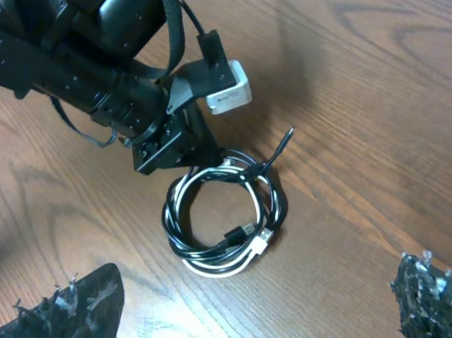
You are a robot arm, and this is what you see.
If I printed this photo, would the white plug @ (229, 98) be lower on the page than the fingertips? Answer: No.
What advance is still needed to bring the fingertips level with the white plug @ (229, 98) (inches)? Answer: 8.8in forward.
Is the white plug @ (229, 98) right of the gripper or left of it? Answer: left
